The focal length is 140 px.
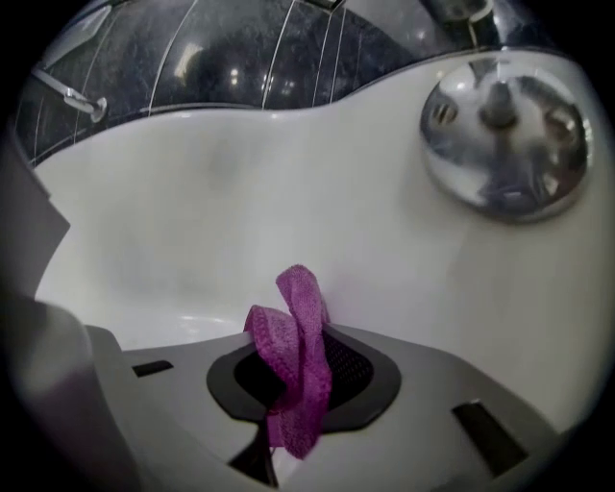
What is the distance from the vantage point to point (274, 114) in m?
0.163

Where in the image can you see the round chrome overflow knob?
[502,135]

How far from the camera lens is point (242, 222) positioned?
0.197 meters

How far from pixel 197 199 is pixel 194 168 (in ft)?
0.146

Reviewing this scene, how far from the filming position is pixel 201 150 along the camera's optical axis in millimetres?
153

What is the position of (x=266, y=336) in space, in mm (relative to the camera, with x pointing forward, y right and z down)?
(73, -23, 49)

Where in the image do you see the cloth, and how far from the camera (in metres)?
[295,371], 0.067 metres

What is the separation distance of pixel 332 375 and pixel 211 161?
26.7 centimetres

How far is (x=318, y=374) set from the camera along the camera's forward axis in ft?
0.237

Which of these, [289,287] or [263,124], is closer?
[289,287]

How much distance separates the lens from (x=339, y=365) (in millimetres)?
72

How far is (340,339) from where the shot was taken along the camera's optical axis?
0.251ft

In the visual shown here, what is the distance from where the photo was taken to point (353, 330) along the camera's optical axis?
0.088 metres

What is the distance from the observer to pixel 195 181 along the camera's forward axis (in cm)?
16.4

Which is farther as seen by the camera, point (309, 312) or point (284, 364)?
point (309, 312)

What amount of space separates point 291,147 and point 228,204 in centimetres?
11.7

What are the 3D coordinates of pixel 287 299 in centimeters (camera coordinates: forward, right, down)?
(10.1, -1.4, 3.7)

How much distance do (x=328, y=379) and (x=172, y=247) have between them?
0.850ft

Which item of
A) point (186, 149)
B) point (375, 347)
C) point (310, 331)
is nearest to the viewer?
point (375, 347)
